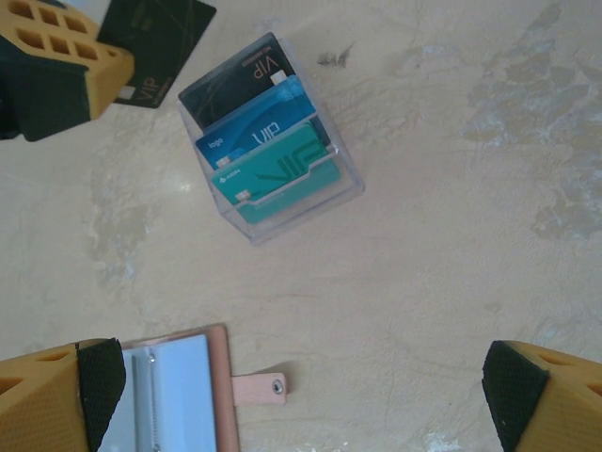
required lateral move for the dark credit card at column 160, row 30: left
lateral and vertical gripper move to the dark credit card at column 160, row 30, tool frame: 7.9 cm left, 7.6 cm up
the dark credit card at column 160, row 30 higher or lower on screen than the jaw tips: higher
